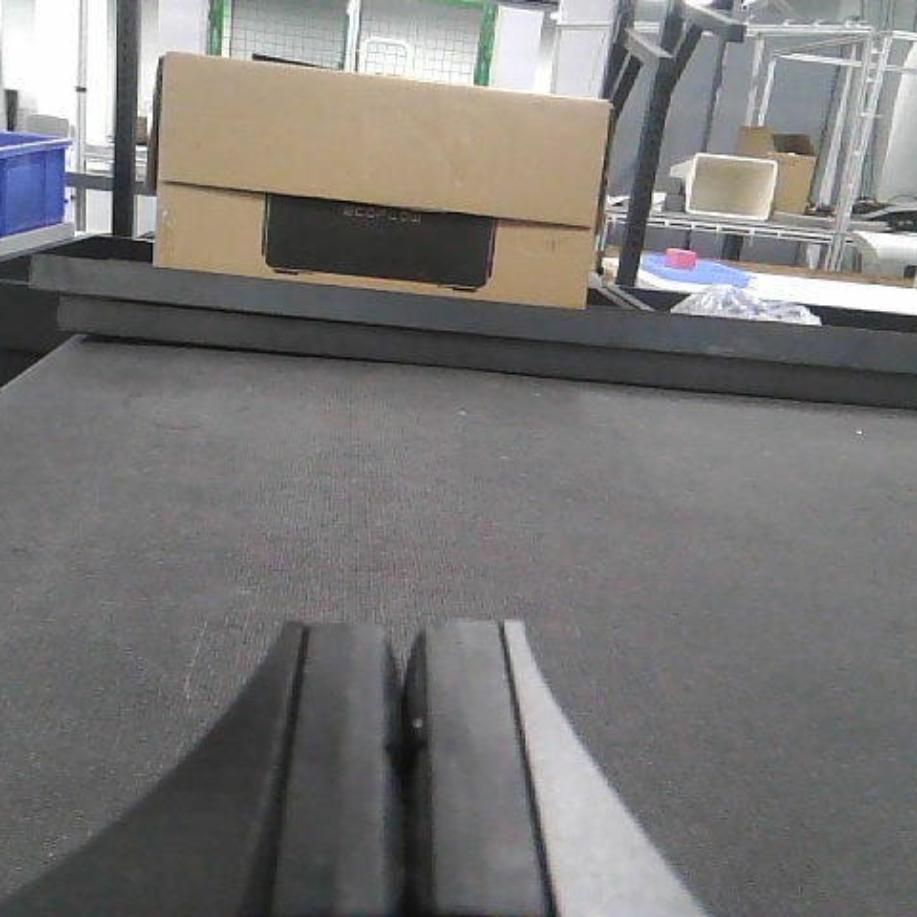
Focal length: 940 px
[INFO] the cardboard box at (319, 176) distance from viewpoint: 0.963 m
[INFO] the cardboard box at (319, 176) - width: 0.212 m
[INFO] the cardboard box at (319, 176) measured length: 0.459 m
